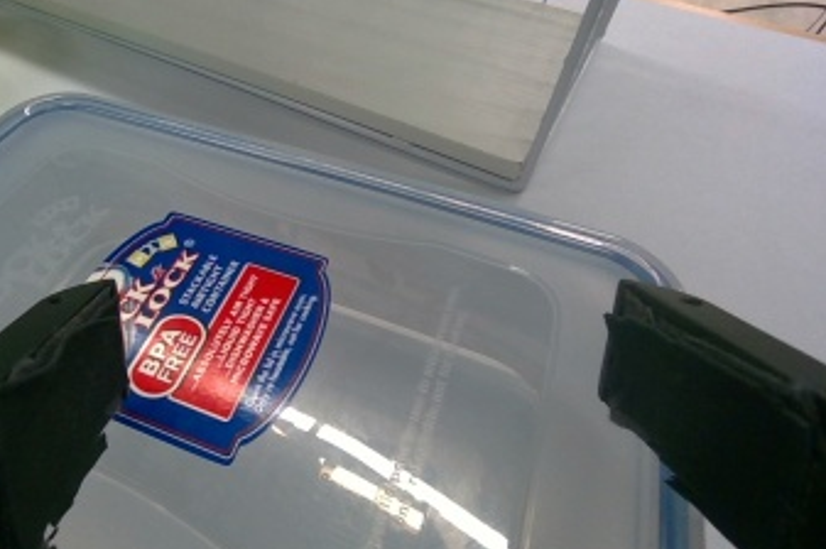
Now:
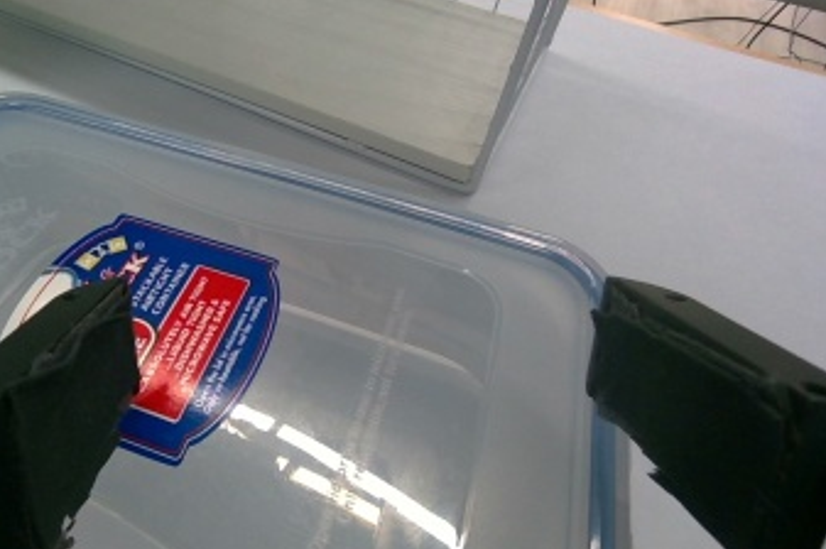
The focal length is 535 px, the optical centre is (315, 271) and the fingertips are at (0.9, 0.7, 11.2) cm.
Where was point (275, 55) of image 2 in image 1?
[319, 52]
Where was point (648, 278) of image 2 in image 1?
[716, 278]
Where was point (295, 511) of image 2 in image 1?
[346, 514]
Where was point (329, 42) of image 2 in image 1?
[374, 39]
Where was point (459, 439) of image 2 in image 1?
[517, 449]
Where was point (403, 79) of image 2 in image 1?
[449, 75]
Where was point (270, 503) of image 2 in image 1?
[321, 506]
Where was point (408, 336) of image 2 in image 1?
[461, 339]
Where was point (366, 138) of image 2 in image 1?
[412, 135]
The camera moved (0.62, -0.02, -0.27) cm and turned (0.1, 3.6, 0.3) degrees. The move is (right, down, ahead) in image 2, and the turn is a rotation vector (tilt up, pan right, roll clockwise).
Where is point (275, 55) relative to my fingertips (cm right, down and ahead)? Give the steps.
In image 1: (319, 52)
Lens distortion: small
Without the rotation = (319, 52) rotated by (-0.1, -3.6, -0.3) degrees = (284, 53)
Shift in x = 284 - 275 = 9 px, too small to triangulate
Depth by eye ≈ 28.9 cm
Right of the camera = (x - centre x) × depth / focal length = (275 - 315) × 28.9 / 535 = -2.2 cm
Down from the camera = (y - centre y) × depth / focal length = (55 - 271) × 28.9 / 535 = -11.7 cm
From the fingertips = (right, down, depth) - fingertips = (-2.2, -11.7, 28.9) - (0.9, 0.7, 11.2) = (-3.1, -12.4, 17.7) cm
Between the fingers? no
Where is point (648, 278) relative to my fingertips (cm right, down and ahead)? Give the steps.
In image 1: (716, 278)
Lens distortion: small, but the shift is too small to rely on once the turn is undone
Depth by eye ≈ 22.8 cm
Right of the camera = (x - centre x) × depth / focal length = (648 - 315) × 22.8 / 535 = 14.2 cm
Down from the camera = (y - centre y) × depth / focal length = (278 - 271) × 22.8 / 535 = 0.3 cm
From the fingertips = (right, down, depth) - fingertips = (14.2, 0.3, 22.8) - (0.9, 0.7, 11.2) = (13.3, -0.4, 11.6) cm
Between the fingers? no
